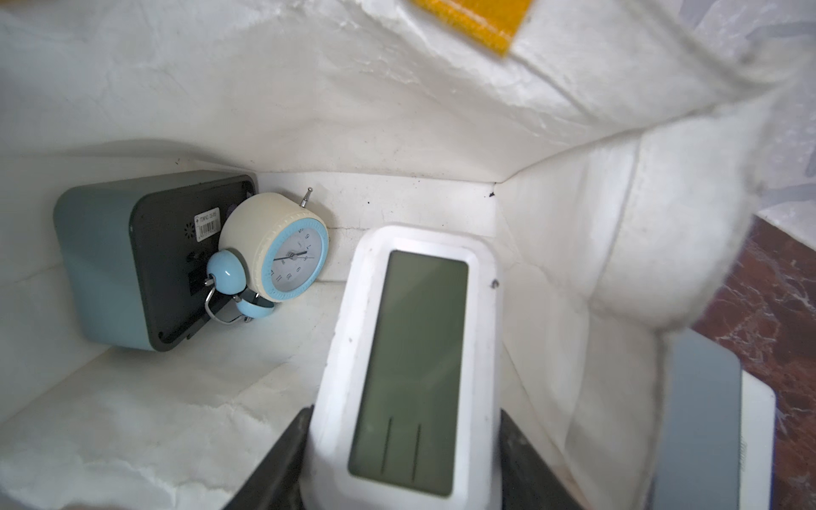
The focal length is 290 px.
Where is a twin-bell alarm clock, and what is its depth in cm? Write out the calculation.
Location: (267, 261)
Edge pixels: (208, 262), (328, 248)
Span in pixels = √((328 − 208)² + (262 − 248)²) = 121 px
Physical span ≈ 9.9 cm
Distance from the camera = focal length × physical span ÷ span in pixels = 290 × 9.9 ÷ 121 = 23.7 cm
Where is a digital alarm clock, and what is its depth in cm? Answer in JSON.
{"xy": [403, 427], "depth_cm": 7.8}
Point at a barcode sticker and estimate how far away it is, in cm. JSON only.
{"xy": [208, 220], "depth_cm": 21.9}
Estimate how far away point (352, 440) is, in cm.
7.7
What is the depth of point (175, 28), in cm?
9.7
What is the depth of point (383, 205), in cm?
30.0
